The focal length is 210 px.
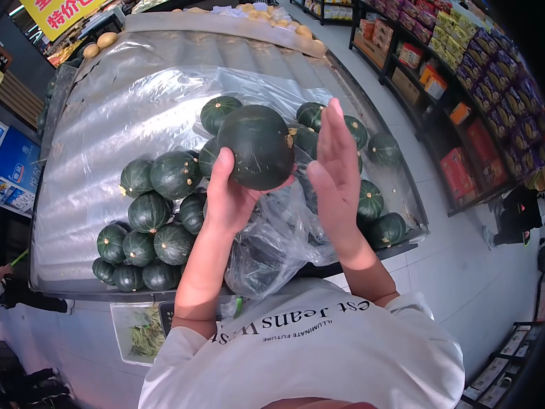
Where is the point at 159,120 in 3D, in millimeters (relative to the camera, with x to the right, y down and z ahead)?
(-260, -205, 416)

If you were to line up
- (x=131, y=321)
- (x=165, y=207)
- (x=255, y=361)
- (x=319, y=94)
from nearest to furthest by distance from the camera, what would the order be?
(x=255, y=361)
(x=165, y=207)
(x=319, y=94)
(x=131, y=321)

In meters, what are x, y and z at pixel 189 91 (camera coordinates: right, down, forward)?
(-0.185, -0.270, 0.413)

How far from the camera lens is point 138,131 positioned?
414 millimetres

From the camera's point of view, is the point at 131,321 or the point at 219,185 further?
the point at 131,321

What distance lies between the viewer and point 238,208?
258mm

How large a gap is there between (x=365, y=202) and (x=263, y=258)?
24.9cm

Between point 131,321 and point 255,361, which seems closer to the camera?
point 255,361

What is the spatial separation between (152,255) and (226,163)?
335 mm

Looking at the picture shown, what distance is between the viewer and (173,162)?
0.35 meters

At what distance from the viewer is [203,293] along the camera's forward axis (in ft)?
0.94

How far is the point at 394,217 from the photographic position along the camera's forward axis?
1.285ft

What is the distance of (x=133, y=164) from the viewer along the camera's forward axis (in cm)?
36.2

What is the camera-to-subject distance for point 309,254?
0.903ft

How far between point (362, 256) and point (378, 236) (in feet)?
0.57

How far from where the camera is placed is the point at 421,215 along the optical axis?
44.6 centimetres

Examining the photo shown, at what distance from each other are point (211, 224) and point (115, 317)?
1355 millimetres

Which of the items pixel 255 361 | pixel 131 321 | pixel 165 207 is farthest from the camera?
pixel 131 321

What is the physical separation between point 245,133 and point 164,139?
13.29 inches

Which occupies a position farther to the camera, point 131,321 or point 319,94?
point 131,321

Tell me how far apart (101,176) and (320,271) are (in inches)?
24.38

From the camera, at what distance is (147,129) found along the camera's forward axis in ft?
1.37

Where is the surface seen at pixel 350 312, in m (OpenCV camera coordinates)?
(0.109, 0.141, 0.241)
